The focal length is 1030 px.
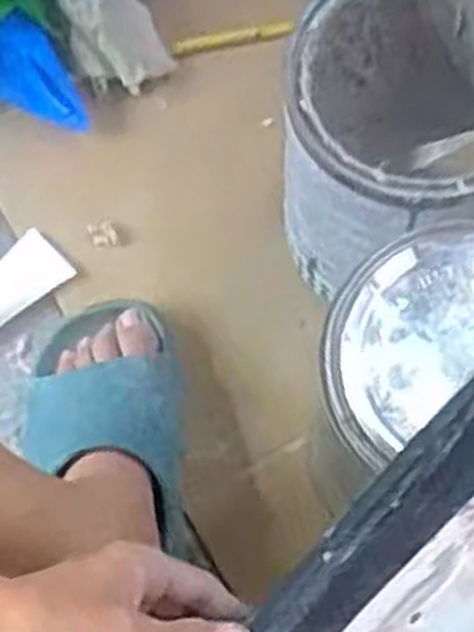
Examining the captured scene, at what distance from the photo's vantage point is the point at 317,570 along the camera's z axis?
1.566 feet

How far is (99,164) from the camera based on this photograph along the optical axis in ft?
2.81

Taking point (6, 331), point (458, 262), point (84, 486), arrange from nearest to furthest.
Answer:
point (458, 262)
point (84, 486)
point (6, 331)

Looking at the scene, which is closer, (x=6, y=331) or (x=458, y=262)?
(x=458, y=262)

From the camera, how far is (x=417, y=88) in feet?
2.55

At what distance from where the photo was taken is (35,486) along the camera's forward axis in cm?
59.8

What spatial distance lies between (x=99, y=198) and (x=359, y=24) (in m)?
0.26

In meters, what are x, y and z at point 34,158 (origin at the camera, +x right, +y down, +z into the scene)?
(-0.163, -0.125, 0.856)

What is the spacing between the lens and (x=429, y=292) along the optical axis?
562mm

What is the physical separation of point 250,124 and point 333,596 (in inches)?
18.14

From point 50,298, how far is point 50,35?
0.21 metres

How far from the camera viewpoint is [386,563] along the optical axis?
0.48 metres

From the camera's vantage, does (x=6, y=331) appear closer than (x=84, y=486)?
No

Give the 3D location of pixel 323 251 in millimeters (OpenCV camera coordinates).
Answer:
(60, -44, 731)

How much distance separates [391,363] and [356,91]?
0.950 ft

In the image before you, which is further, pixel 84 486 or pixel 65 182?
pixel 65 182

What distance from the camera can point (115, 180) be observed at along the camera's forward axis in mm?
849

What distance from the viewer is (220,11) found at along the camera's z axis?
94.4 cm

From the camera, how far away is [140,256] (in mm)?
808

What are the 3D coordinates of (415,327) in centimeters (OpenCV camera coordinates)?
(9.7, 0.7, 56.0)

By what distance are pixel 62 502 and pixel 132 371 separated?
12.5 cm

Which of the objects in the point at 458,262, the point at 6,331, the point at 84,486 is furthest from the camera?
the point at 6,331

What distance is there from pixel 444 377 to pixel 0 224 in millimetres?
450
